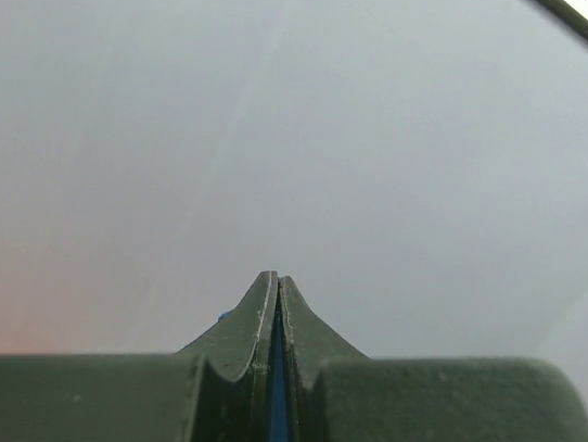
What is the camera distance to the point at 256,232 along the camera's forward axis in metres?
0.713

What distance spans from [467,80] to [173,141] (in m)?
0.454

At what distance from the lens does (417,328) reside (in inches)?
34.47

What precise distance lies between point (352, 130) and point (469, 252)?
34.6 cm

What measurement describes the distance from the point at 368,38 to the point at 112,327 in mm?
629

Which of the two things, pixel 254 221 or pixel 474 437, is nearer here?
pixel 474 437

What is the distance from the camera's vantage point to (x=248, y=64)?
1.953ft

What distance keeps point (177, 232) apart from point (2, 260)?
0.273 metres

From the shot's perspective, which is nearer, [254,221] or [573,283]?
[254,221]

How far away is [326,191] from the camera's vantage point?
70.4 centimetres

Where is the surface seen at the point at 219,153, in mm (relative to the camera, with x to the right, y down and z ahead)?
(-113, -101, 643)

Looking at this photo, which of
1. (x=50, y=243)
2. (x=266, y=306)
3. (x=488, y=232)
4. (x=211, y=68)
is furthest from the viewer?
(x=488, y=232)

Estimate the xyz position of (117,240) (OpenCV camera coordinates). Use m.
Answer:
(-0.283, 0.031, 0.670)

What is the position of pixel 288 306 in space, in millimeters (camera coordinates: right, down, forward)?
(-2, 22, 108)

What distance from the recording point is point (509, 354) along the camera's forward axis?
96.5 cm

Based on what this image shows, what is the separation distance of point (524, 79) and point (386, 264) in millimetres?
373

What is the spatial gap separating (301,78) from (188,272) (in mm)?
363

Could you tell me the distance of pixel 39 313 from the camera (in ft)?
2.280

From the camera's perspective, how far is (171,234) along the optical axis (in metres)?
0.685

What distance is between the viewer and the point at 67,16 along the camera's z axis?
20.64 inches

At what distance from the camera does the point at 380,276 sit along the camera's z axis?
80.1 cm

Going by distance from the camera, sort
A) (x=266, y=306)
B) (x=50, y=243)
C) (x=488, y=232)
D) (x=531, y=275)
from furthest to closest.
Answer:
(x=531, y=275) → (x=488, y=232) → (x=50, y=243) → (x=266, y=306)

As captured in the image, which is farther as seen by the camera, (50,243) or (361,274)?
(361,274)
